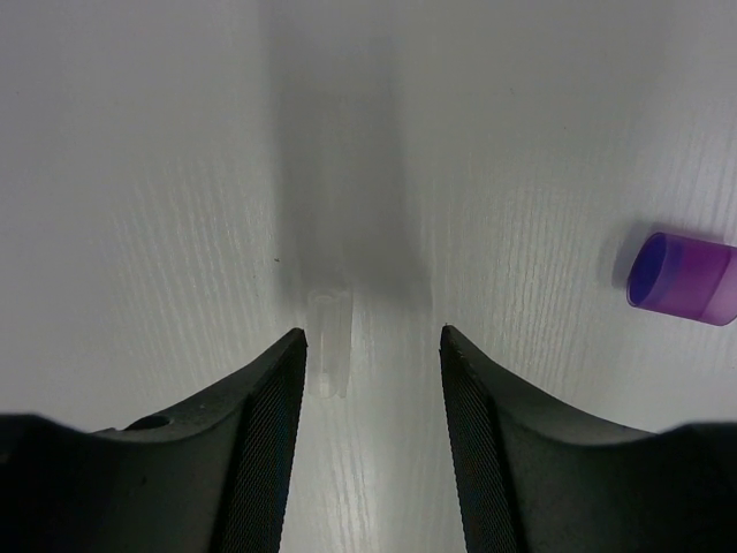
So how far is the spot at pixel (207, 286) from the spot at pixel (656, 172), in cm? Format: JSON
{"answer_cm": 15.3}
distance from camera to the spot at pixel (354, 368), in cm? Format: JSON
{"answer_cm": 17.2}
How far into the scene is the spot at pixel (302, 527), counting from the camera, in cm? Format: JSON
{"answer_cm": 20.8}
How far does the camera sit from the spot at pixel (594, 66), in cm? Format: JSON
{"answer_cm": 12.9}
